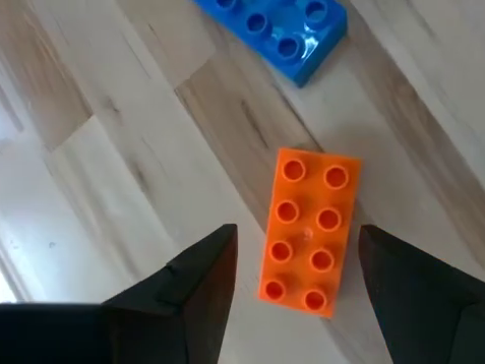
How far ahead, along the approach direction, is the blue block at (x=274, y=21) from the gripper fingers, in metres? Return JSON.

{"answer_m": 0.042}

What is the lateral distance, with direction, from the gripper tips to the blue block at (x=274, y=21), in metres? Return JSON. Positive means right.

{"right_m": -0.010}

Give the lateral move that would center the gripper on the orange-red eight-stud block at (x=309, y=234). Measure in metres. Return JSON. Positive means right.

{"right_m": 0.003}

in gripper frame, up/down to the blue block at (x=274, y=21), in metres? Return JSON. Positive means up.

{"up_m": 0.071}

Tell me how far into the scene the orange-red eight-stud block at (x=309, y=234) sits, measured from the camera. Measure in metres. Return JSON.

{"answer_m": 0.124}

